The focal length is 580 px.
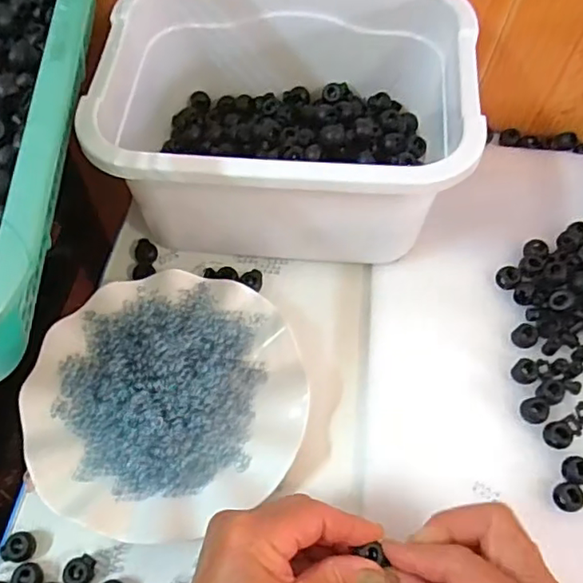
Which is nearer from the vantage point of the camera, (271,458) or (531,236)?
(271,458)

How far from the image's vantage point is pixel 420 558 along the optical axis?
30.3cm

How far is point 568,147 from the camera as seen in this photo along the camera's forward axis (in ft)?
1.743

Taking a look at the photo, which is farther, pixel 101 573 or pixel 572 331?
pixel 572 331

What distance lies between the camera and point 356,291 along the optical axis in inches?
17.88

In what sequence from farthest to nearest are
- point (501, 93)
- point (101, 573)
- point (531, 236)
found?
point (501, 93), point (531, 236), point (101, 573)

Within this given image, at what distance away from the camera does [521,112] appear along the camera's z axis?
528 mm

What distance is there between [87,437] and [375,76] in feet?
1.173

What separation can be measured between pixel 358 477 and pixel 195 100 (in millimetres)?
345

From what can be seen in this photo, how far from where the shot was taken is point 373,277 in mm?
451

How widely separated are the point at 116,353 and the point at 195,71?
10.12 inches

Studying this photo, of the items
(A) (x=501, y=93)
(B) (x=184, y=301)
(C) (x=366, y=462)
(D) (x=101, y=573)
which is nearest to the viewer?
(D) (x=101, y=573)

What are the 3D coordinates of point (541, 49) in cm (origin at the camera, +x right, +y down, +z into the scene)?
(19.7, -19.0, 48.2)

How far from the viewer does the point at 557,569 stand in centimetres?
35.3

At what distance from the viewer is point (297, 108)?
0.483m

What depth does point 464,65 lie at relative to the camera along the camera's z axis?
1.298ft

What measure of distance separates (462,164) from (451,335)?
5.08 inches

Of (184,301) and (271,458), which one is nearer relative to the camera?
(271,458)

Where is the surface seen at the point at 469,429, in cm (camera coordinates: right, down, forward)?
(12.0, 9.3, 39.3)

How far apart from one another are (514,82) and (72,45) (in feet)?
1.223

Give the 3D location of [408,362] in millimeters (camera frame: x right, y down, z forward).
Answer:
(84, 51, 417)

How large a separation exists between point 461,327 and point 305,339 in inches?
4.51

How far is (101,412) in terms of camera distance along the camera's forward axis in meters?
0.366
